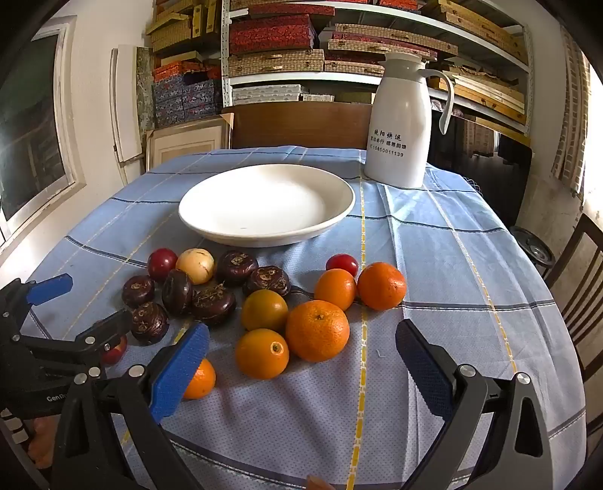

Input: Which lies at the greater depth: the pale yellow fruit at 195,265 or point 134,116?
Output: point 134,116
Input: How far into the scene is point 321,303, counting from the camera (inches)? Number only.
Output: 6.5
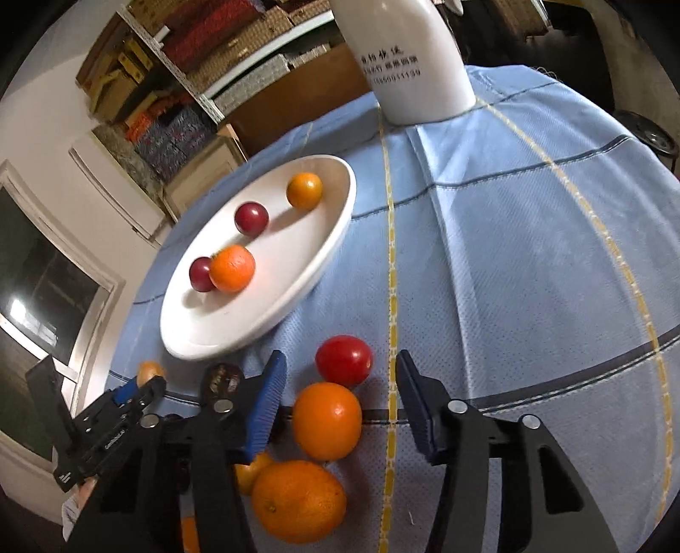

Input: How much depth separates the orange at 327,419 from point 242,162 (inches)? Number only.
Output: 37.4
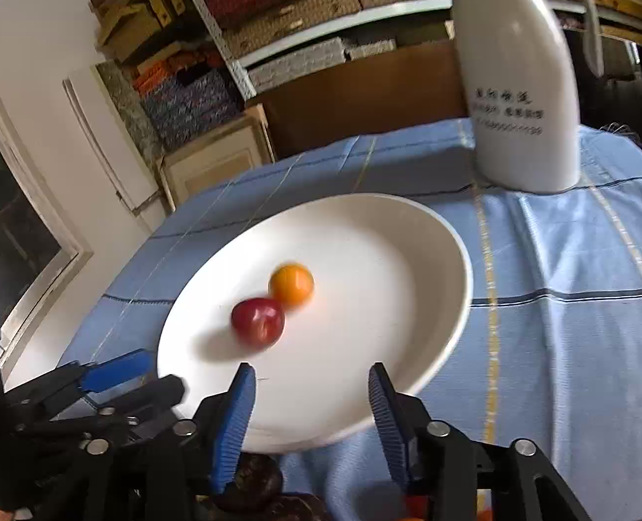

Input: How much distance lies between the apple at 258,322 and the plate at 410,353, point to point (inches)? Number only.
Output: 4.3
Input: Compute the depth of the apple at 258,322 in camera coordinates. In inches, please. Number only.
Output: 8.5
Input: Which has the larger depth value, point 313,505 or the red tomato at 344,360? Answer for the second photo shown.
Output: red tomato at 344,360
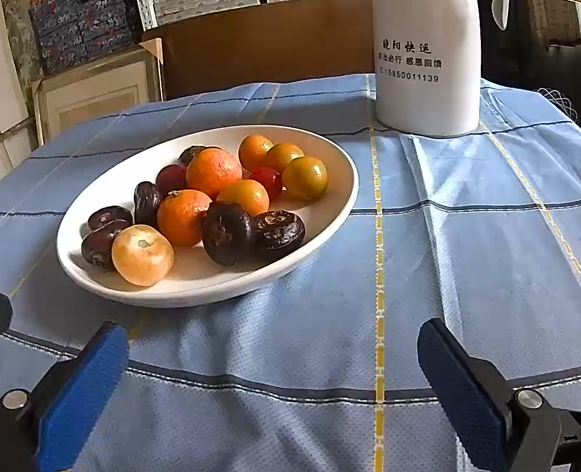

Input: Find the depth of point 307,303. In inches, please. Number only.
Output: 9.0
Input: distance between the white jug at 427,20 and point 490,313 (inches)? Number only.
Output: 12.1
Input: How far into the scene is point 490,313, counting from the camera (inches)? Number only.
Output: 7.8
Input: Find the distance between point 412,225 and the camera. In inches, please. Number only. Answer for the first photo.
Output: 12.8
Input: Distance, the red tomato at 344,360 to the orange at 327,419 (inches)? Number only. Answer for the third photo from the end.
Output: 1.3
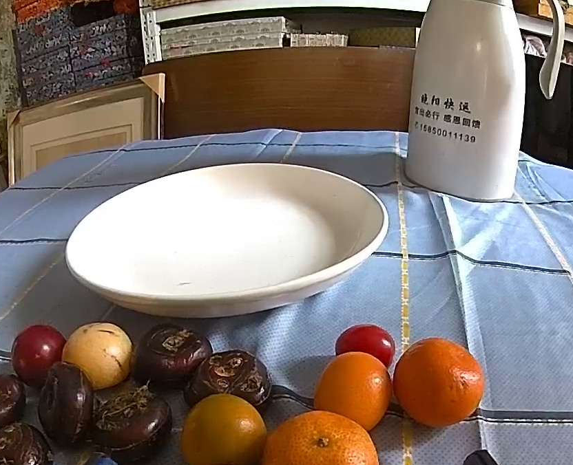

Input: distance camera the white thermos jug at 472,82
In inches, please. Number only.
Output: 16.2
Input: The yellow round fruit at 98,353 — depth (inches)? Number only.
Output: 8.1
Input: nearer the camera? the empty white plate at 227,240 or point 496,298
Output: point 496,298
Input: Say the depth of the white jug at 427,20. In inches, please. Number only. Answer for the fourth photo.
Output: 12.7
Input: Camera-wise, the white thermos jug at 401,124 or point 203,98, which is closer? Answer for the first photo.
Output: white thermos jug at 401,124
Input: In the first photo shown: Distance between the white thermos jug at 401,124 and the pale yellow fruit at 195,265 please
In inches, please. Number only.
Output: 16.9
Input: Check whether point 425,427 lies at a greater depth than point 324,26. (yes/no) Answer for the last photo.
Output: no
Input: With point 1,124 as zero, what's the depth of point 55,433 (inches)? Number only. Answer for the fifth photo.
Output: -46.3
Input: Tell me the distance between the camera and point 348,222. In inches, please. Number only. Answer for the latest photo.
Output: 14.3
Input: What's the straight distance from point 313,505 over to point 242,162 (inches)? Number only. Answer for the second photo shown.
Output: 50.4
